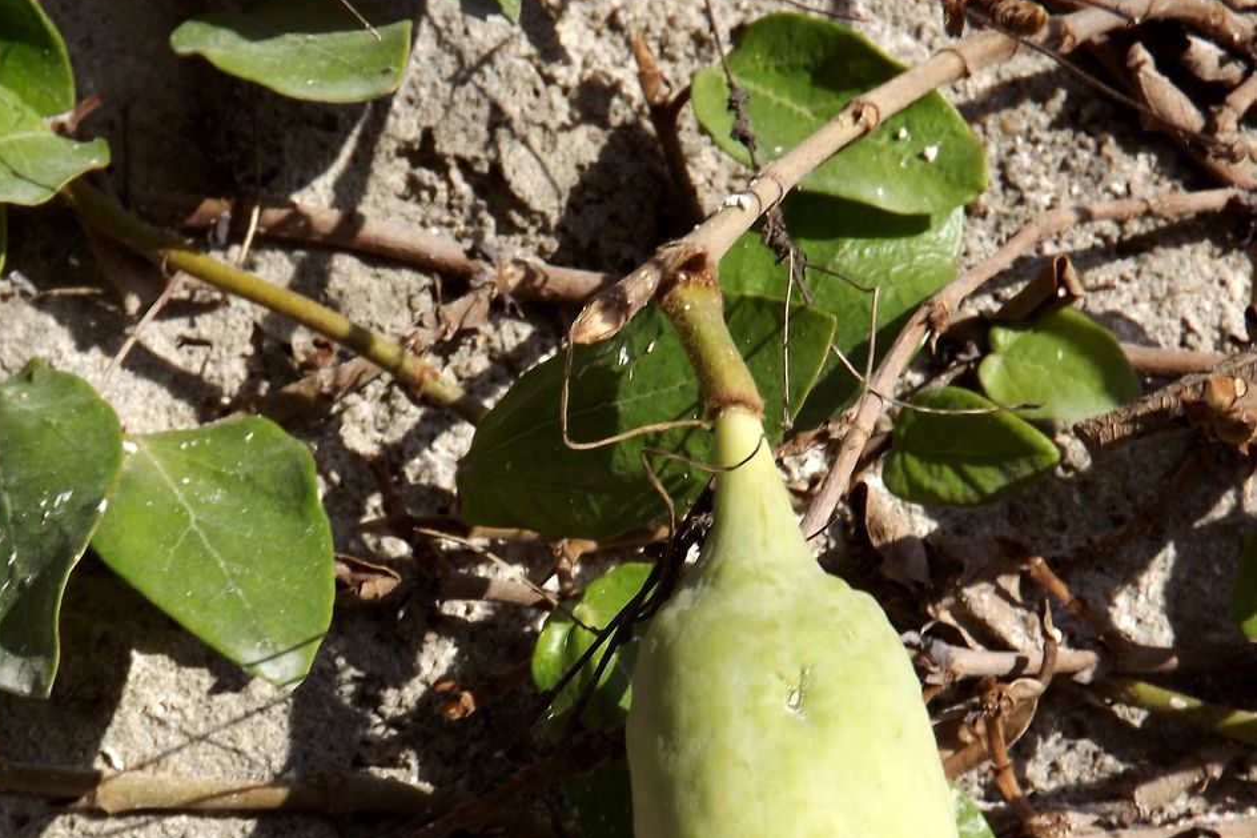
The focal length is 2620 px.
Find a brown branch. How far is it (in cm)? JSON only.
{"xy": [171, 790], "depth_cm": 35.7}
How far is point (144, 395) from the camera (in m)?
0.366
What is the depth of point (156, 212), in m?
0.367
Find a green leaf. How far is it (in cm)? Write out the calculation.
Position in the image: (610, 412)
Opposite edges: (461, 509), (823, 315)
Size in the image = √((823 - 461)² + (509 - 315)²) = 411 px
Real size ≈ 5.2 cm
Distance = focal length · real size / size in the image = 2620 · 5.2 / 411 = 33.1 cm
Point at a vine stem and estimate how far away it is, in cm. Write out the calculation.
Position in the image: (274, 300)
Opposite edges: (67, 196), (484, 408)
Size in the image = √((484 - 67)² + (408 - 196)²) = 468 px
Real size ≈ 6.4 cm
Distance = focal length · real size / size in the image = 2620 · 6.4 / 468 = 35.8 cm
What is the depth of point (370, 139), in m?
0.377
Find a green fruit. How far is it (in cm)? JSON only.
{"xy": [782, 757], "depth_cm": 27.8}
